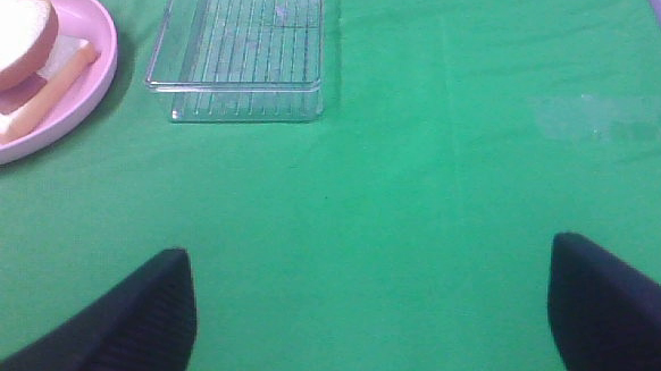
Is the bread slice at (28, 17) positioned to the left or right of the gripper in this frame?
Answer: Left.
Still short of the bread slice at (28, 17) after the jaws advance 0.17 metres straight ahead?
Answer: Yes.
